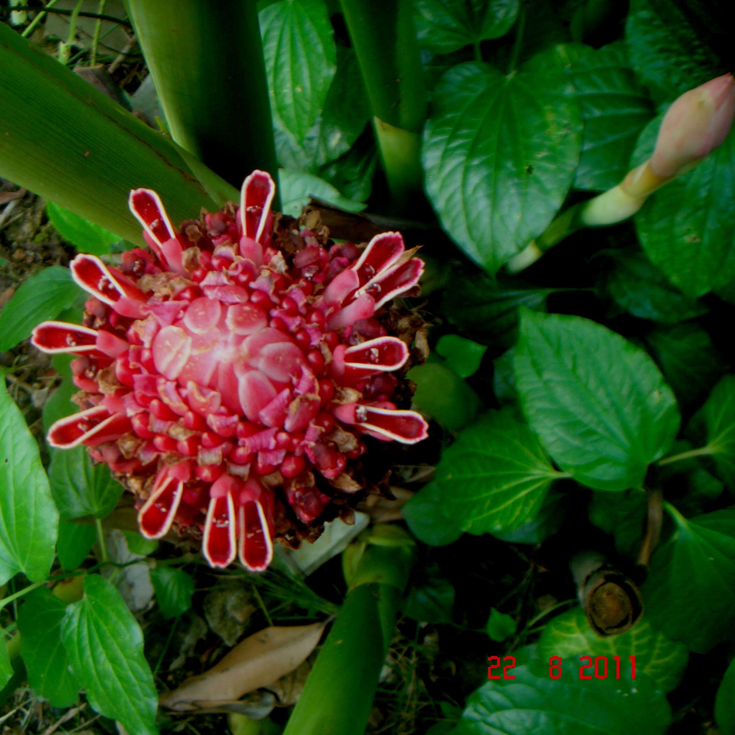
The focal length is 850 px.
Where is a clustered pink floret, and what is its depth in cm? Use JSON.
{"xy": [235, 369], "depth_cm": 22.9}
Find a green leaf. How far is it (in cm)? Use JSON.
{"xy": [500, 156], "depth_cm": 28.9}
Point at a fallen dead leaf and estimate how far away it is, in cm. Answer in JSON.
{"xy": [246, 666], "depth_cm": 38.1}
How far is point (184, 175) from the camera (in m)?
0.268
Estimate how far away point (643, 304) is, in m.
0.316
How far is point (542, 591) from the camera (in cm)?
37.2
